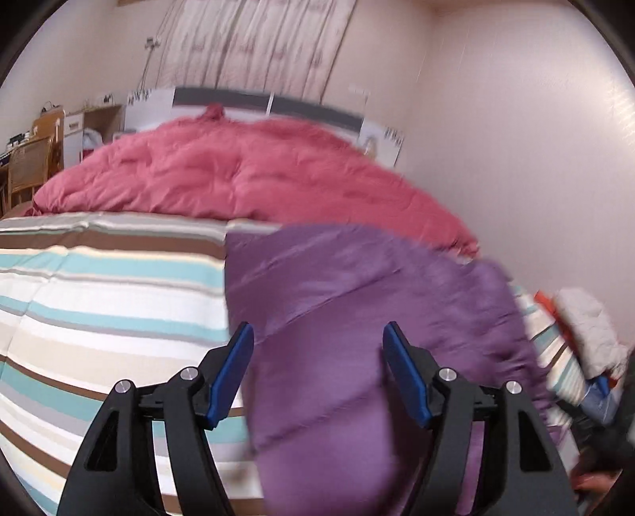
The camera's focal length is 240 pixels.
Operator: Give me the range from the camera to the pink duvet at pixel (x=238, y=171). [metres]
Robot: 0.708 metres
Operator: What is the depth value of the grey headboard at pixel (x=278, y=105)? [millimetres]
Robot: 1873 millimetres
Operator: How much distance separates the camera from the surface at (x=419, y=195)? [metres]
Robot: 1.080 metres
